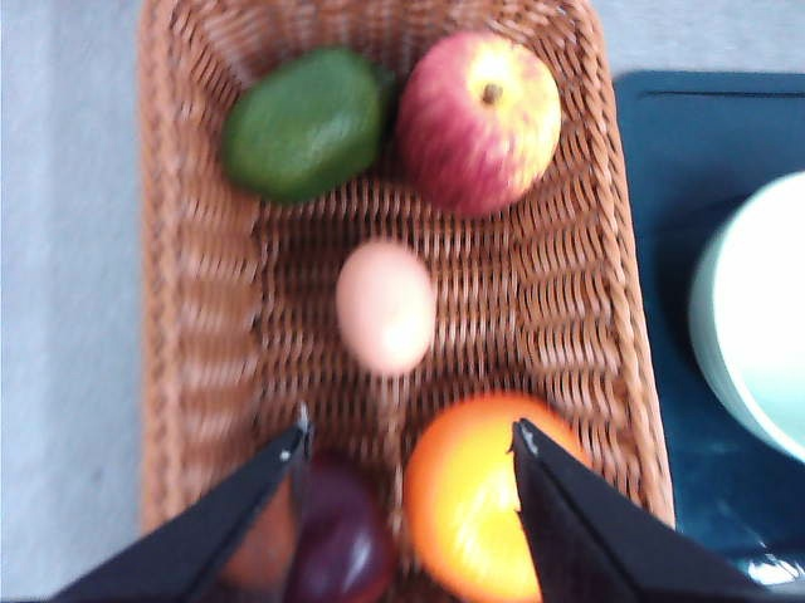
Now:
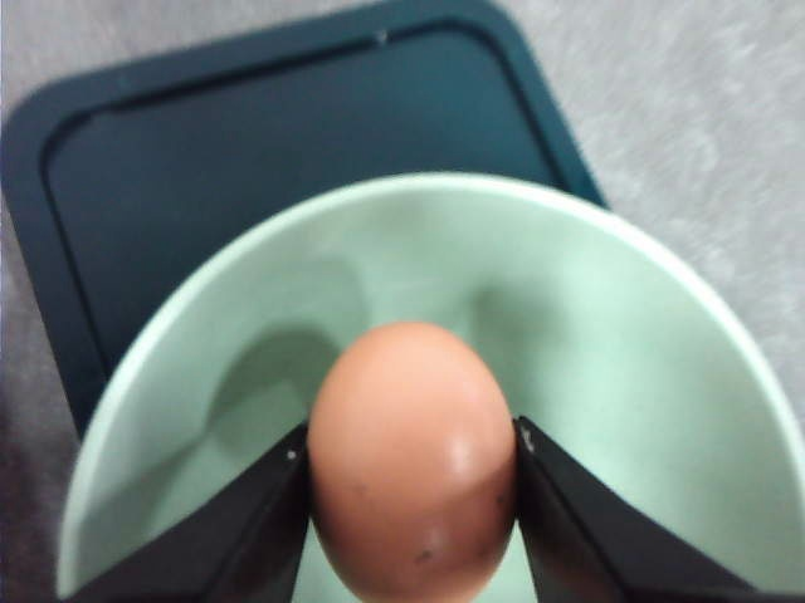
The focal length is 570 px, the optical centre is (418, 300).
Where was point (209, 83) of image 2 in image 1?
[706, 97]
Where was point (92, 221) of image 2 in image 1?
[642, 151]
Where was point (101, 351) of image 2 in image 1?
[639, 214]
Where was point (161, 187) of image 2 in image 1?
[674, 144]
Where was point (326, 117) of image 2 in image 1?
[755, 131]
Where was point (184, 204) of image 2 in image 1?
[683, 155]
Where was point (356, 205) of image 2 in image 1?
out of view
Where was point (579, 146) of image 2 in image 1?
out of view
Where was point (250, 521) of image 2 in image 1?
on the gripper
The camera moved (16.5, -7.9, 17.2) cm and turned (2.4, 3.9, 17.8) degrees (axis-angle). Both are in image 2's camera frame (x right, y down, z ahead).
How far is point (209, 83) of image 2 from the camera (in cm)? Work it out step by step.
In image 1: (706, 97)
Lens distortion: small
Corrected for the turn = (706, 97) rotated by (-2.4, -3.9, -17.8) degrees = (587, 60)
Parallax in x = 587 - 209 = 378 px
Pixels from centre = 587 - 418 = 169 px
Depth = (focal length * move right - pixels from centre * move ahead) / parallax = (570 * 16.5 - 169 * 17.2) / 378 = (9405 - 2906.8) / 378 = 6498.2 / 378 = 17.2 cm
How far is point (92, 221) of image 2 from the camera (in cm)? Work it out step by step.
In image 1: (642, 151)
Lens distortion: small
Corrected for the turn = (642, 151) rotated by (-2.4, -3.9, -17.8) degrees = (546, 125)
Parallax in x = 546 - 92 = 454 px
Pixels from centre = 546 - 418 = 128 px
Depth = (focal length * move right - pixels from centre * move ahead) / parallax = (570 * 16.5 - 128 * 17.2) / 454 = (9405 - 2201.6) / 454 = 7203.4 / 454 = 15.9 cm
